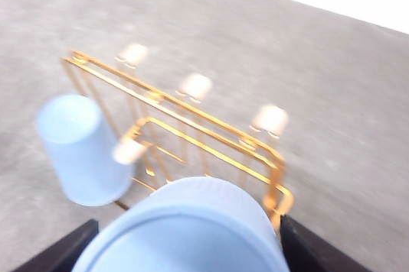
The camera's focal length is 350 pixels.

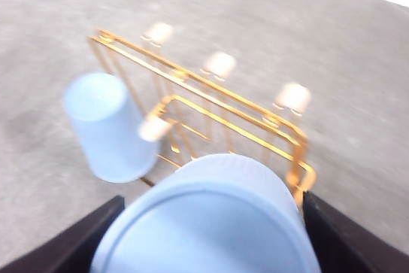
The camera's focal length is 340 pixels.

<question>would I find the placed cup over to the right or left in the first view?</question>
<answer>Left.</answer>
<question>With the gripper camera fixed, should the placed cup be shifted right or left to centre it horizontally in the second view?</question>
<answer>Right.</answer>
